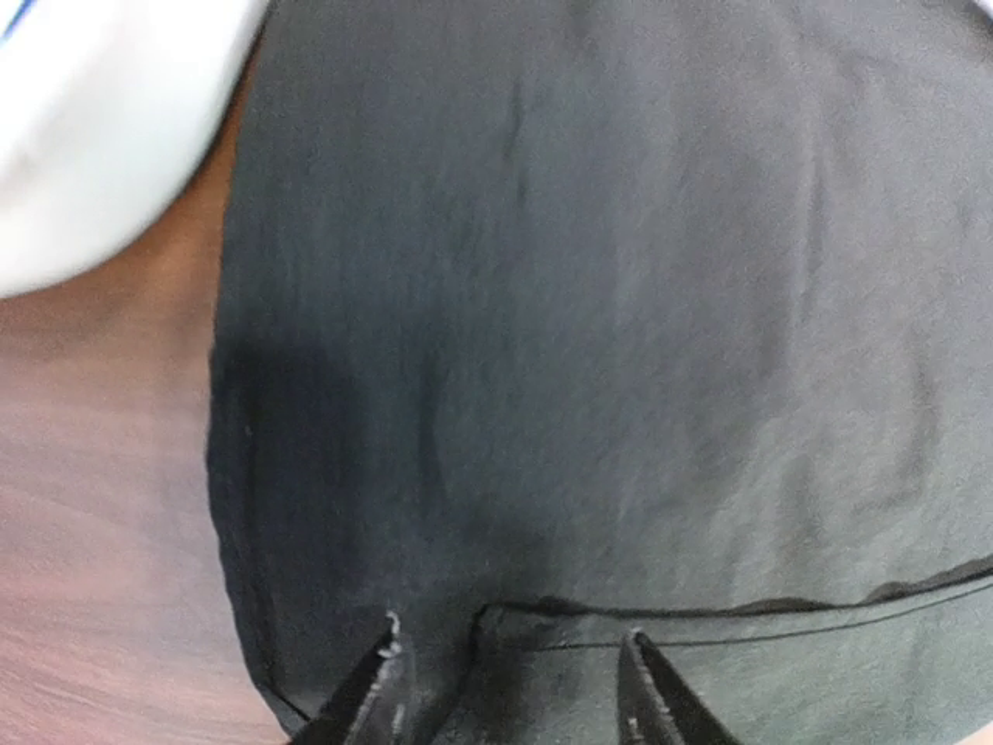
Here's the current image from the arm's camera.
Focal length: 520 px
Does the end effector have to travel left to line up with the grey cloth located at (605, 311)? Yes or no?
No.
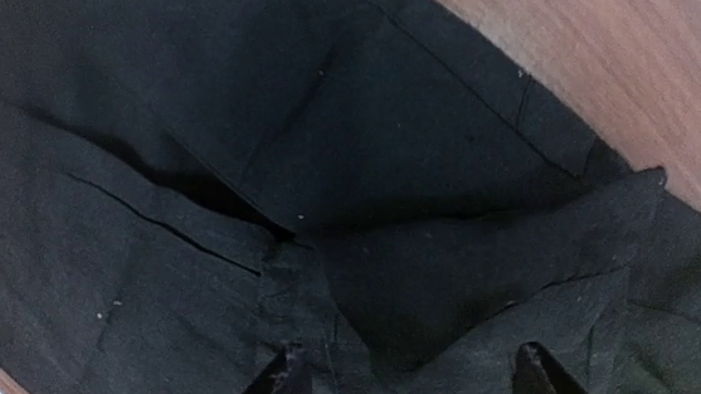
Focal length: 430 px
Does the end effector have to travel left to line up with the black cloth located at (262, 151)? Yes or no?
Yes.
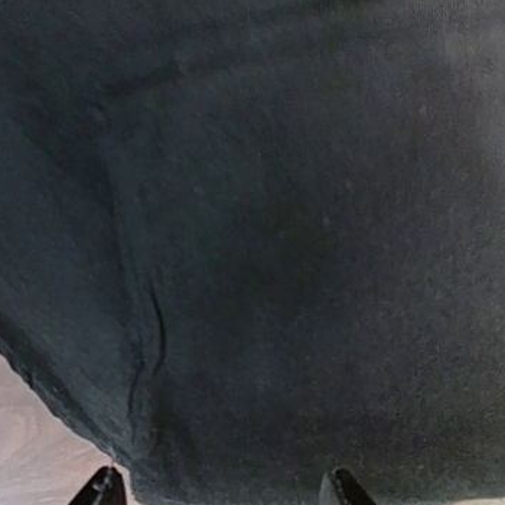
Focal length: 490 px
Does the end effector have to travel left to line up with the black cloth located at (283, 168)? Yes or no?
No.
